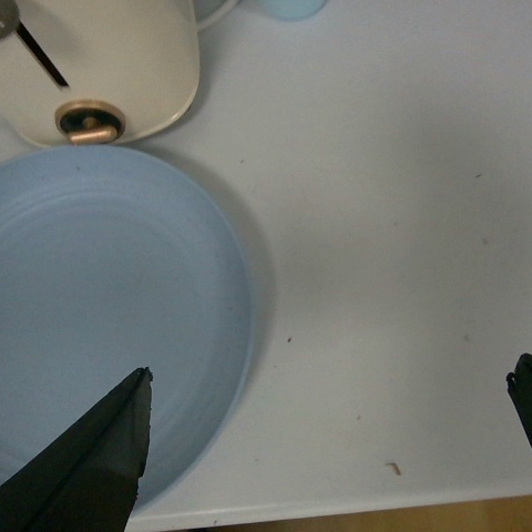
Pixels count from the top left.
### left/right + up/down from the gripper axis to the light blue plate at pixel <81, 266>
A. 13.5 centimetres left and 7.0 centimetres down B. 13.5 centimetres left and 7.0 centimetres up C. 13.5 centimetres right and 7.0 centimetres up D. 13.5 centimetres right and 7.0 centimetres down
A

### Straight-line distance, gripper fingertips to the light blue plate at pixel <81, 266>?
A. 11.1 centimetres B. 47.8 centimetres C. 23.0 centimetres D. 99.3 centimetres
C

